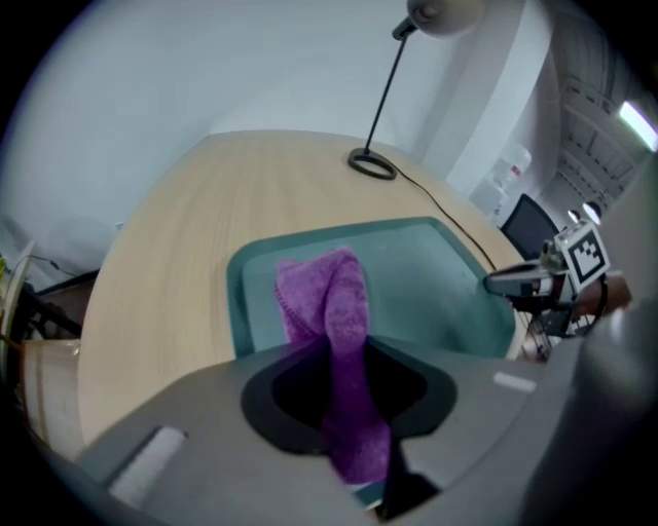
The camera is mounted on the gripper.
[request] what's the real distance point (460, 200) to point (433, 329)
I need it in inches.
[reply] Around 20.6 in, point to point.
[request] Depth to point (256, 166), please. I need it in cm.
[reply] The camera is 27.2 cm from point (256, 166).
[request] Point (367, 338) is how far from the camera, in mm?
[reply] I'd say 98 mm.
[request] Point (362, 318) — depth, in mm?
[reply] 106 mm from the camera.
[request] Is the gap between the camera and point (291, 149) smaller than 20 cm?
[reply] No
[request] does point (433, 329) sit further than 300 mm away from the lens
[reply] No
